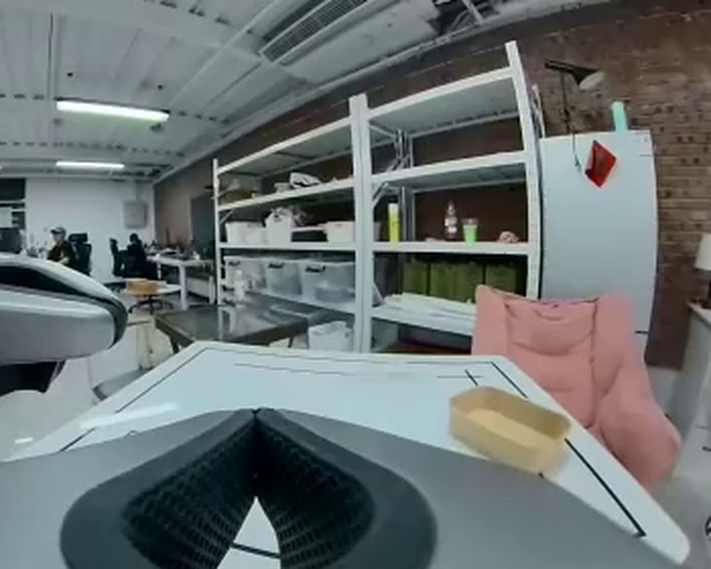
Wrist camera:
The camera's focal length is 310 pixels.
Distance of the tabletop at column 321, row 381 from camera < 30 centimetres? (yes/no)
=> No.
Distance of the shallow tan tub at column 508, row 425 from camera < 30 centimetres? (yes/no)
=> No.
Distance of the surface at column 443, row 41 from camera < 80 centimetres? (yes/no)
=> No.
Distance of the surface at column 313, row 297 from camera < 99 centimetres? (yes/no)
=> No.
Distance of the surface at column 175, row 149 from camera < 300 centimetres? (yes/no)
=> No.
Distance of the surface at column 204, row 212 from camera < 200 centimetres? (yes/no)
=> No.
